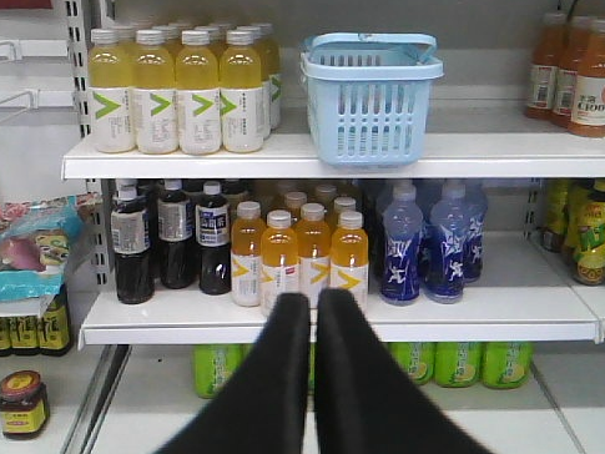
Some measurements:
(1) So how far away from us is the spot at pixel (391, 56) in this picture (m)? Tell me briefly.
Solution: Maybe 0.947 metres.
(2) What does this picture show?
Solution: It shows a store-like set of white shelves lined with bottled drinks and other packaged items, with a blurry dark object in the foreground.
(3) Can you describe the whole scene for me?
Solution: White shelves hold rows of bottles with yellow, orange, dark and blue contents or colouring, along with a light blue basket on the upper shelf. Green containers sit on the level below, and more bottles and packaged goods are visible at the sides. A dark, blurry shape, probably part of the gripper, rises from the bottom in front of the shelves.
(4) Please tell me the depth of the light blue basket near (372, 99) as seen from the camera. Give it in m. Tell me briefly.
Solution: About 0.849 metres.
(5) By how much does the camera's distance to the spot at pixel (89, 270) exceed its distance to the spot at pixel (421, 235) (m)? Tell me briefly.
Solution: By about 0.299 metres.
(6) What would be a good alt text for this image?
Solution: White shelves stocked with colourful bottles and a light blue basket.
